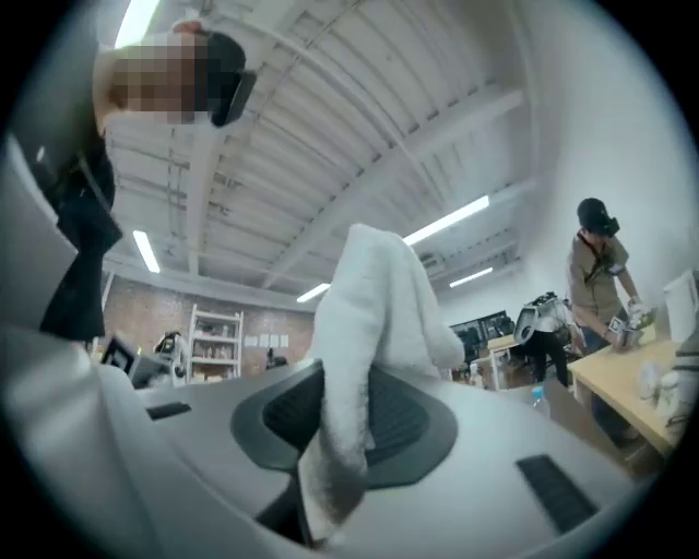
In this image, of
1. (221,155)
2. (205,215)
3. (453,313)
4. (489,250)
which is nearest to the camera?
(221,155)

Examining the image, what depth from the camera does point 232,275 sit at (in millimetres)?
3703

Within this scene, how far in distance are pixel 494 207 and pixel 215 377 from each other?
6.322 meters

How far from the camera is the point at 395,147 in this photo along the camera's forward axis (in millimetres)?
1490

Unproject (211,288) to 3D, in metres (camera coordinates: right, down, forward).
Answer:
(-3.233, 0.281, 3.235)

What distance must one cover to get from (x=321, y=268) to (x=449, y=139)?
337.2cm

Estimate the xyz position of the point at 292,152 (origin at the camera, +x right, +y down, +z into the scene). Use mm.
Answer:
(-611, -1350, 1490)

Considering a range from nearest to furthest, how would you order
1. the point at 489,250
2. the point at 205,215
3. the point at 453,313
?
the point at 205,215
the point at 489,250
the point at 453,313

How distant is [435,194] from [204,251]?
4.041 meters

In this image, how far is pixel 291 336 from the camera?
4.327 meters

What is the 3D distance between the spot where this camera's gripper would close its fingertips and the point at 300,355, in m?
4.873

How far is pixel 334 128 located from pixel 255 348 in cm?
447.7

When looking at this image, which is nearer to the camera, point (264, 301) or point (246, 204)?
point (246, 204)

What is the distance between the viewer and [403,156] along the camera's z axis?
1.411 meters

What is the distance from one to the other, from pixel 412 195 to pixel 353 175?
925 mm

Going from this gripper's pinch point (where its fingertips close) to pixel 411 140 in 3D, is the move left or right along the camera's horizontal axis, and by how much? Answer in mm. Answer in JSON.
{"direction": "right", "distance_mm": 645}

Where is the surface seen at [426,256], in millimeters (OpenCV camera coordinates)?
(1976, -530, 3952)

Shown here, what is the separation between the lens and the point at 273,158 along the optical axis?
1.513m

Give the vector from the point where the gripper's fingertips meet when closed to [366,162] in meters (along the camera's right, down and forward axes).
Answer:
(0.214, -1.395, 1.593)

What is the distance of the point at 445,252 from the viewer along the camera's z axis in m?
3.919

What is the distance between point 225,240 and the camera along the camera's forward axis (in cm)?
255.2

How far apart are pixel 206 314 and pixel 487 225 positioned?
20.537 feet

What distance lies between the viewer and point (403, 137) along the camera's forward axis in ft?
4.705

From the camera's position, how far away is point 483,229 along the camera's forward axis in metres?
3.123

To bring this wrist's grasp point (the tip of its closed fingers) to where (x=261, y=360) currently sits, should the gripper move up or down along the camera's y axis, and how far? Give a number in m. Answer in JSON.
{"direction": "down", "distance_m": 1.997}

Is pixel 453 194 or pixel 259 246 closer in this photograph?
pixel 453 194

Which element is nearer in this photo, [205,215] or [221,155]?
[221,155]
